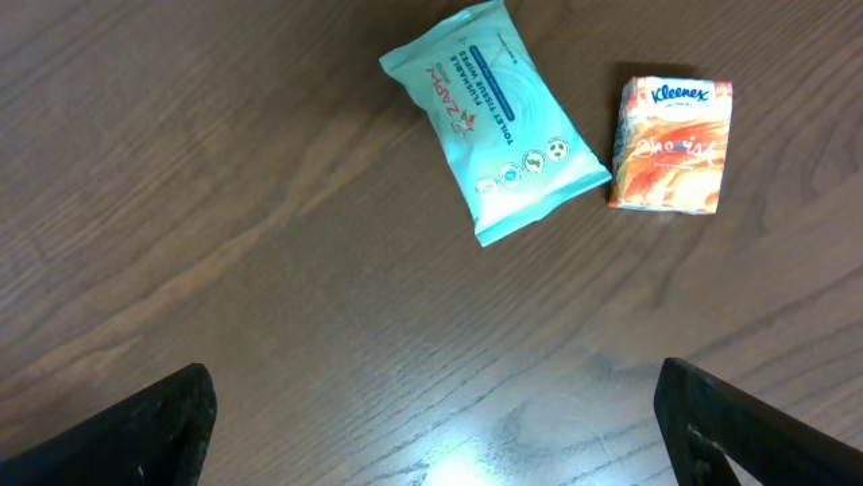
Input: If the picture were rotated 90 degrees clockwise, would the teal wipes pack near (x=522, y=161) appear above or below the packet near (x=676, y=110)?
Output: above
Input: If we want the teal wipes pack near (x=522, y=161) and the packet near (x=676, y=110) less likely to touch, which way should the packet near (x=676, y=110) be nudged sideways in the picture, right or left?
Output: right
